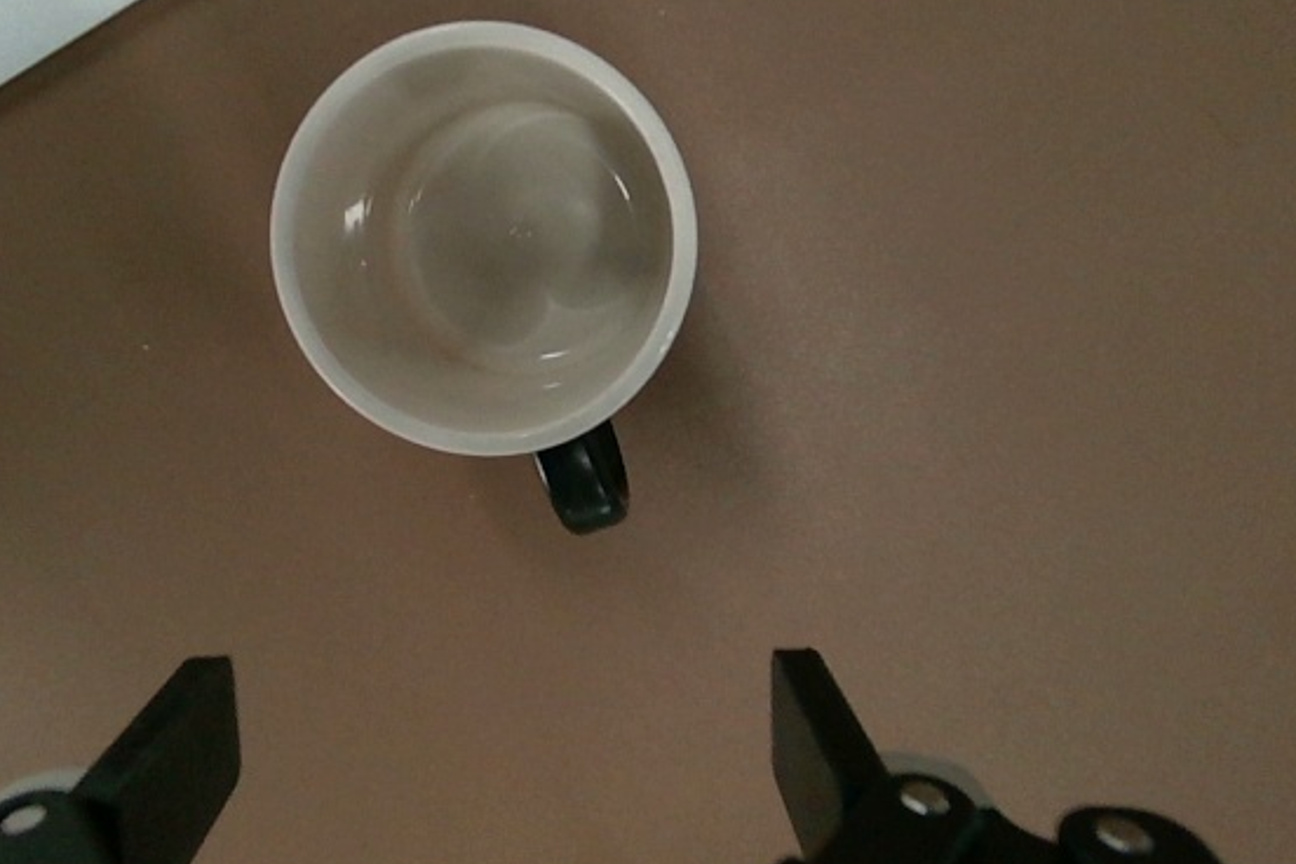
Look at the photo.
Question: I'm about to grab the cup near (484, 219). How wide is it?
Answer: 9.7 cm

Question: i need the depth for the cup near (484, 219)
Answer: It's roughly 28.9 cm from the lens.

